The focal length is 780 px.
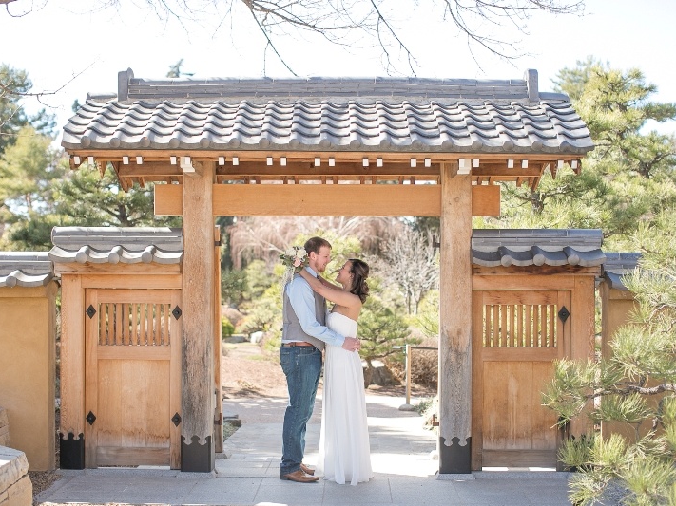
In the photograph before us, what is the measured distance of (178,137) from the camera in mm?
5370

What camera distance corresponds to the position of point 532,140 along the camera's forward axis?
213 inches

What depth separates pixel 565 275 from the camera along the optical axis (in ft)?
19.3

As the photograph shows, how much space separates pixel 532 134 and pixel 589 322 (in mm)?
1515

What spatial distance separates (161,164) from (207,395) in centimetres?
183

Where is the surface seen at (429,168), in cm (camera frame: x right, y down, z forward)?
(74, -68, 626)

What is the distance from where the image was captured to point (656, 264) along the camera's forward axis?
13.0ft

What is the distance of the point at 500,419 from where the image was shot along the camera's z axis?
5934 mm

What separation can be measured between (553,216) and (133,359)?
15.8 ft

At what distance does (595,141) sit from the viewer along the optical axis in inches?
424

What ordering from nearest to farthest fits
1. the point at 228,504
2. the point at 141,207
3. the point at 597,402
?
the point at 228,504, the point at 597,402, the point at 141,207

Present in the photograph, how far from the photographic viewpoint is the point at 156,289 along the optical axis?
5.97 meters

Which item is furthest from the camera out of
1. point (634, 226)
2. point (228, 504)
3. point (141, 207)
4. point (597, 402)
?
point (141, 207)

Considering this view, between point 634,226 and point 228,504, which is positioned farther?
point 634,226

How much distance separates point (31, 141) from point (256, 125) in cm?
1688

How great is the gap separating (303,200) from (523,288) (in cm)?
180

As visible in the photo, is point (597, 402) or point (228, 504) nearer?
point (228, 504)

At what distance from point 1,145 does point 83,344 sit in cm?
1845

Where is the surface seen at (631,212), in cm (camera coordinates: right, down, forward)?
(354, -49, 934)

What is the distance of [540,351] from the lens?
592 cm

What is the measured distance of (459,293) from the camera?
19.1 ft

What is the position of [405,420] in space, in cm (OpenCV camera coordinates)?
(94, 232, 1077)
